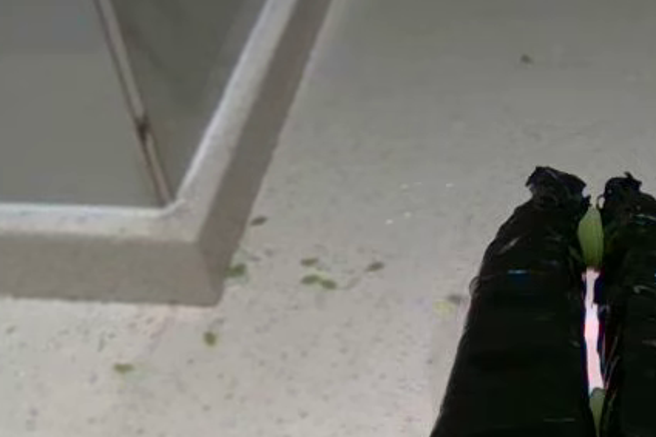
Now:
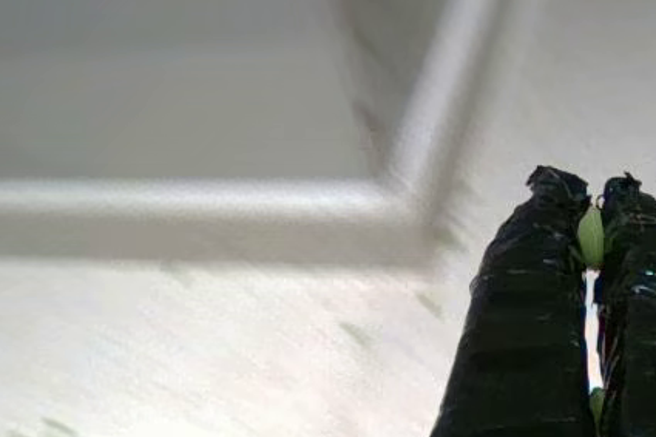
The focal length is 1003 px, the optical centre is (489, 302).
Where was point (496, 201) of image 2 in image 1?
[289, 229]
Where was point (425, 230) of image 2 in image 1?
[209, 260]
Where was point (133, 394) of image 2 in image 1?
out of view
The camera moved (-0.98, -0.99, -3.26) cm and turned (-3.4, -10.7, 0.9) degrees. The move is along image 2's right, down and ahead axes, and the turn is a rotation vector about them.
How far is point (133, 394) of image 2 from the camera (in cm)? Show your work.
In image 1: out of view, so can't triangulate
Depth by eye: about 48.3 cm
